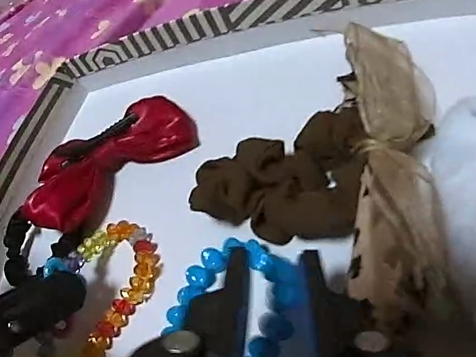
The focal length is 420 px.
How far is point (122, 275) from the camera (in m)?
0.184
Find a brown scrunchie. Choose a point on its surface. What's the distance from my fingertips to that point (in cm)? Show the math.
Where the fingertips would meet: pixel (270, 268), depth ~ 12.9 cm
Brown scrunchie: pixel (269, 184), depth ~ 16.1 cm
Ahead = object depth - fingertip depth = 16.1 - 12.9 = 3.2 cm
Right of the fingertips ~ 0.0 cm
Down from the fingertips ~ -2.5 cm
Total distance = sqrt(ahead**2 + right**2 + down**2) = sqrt(3.2**2 + 0.0**2 + (-2.5)**2) = 4.1 cm
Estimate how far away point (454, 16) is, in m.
0.205
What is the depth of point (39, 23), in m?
0.551
